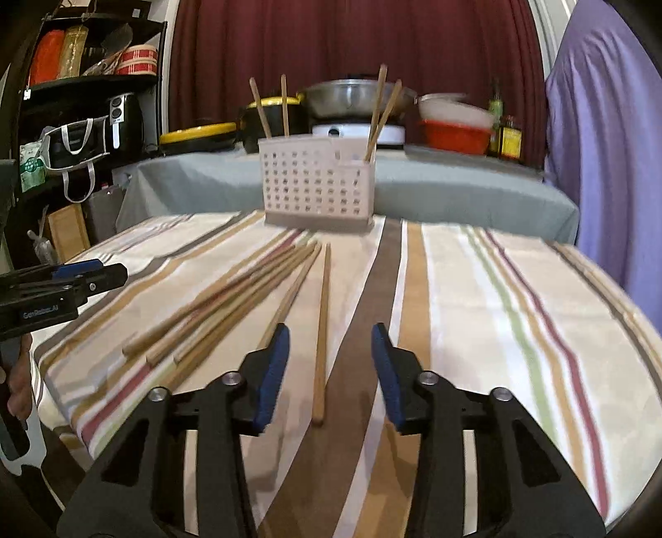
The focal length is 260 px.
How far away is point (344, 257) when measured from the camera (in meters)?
0.306

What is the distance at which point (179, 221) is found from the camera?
489 millimetres

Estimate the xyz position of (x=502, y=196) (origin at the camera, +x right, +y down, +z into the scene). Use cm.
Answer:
(35.1, -14.4, 42.0)

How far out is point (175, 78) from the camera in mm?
858

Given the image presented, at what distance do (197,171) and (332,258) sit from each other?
0.545 metres

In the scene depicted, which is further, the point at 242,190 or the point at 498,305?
the point at 242,190

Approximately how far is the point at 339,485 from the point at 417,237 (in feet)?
1.113

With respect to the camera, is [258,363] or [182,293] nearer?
[258,363]

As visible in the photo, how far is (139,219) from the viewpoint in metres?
0.705

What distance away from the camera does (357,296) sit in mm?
231

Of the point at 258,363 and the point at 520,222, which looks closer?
the point at 258,363

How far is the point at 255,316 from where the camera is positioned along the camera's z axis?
0.668ft

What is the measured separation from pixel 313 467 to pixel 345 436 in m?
0.024

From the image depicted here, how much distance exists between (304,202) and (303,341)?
25.8 cm

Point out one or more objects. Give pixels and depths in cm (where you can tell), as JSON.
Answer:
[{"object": "loose chopsticks", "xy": [232, 306], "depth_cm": 21.3}, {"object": "black shelf", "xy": [83, 104]}, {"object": "grey-covered counter", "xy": [455, 186], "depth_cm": 44.6}, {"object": "steel pan", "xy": [356, 97], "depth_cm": 48.2}]

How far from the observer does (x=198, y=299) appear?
0.730 feet

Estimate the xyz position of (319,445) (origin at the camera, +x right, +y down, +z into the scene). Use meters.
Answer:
(-0.006, 0.091, 0.107)

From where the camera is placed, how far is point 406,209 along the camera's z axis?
495 mm
